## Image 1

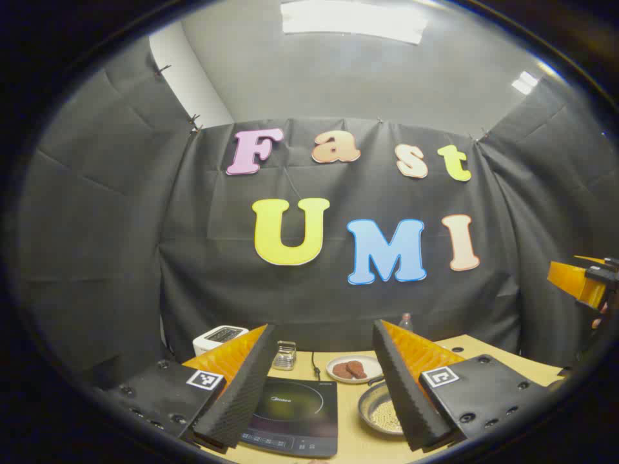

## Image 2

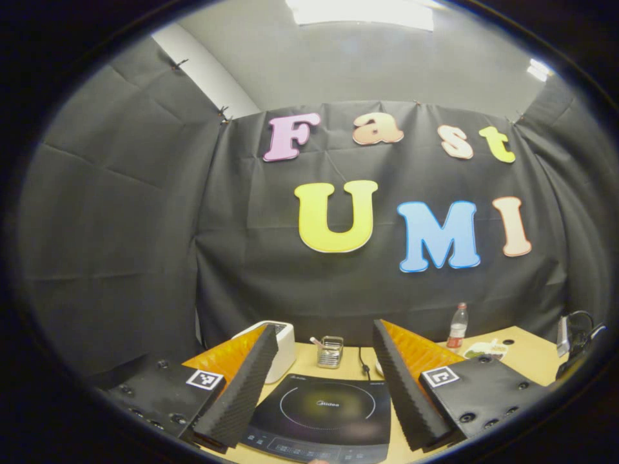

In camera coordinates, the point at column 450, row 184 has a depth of 746 mm.
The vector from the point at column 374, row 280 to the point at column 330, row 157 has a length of 659 mm.
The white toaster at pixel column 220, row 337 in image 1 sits 552 mm from the camera.
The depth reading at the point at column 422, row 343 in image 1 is 94 mm.
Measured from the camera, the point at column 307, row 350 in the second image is 702 mm away.
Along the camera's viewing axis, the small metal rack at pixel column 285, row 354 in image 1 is 640 mm out.
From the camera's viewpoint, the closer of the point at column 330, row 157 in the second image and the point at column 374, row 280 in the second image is the point at column 374, row 280 in the second image.
